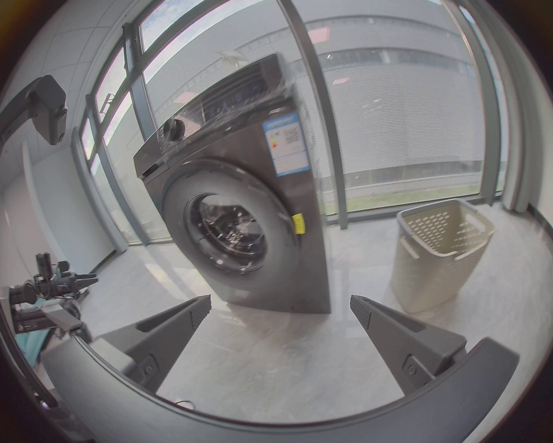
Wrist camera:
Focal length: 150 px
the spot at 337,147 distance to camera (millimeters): 774
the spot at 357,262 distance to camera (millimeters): 755
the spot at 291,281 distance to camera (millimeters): 482
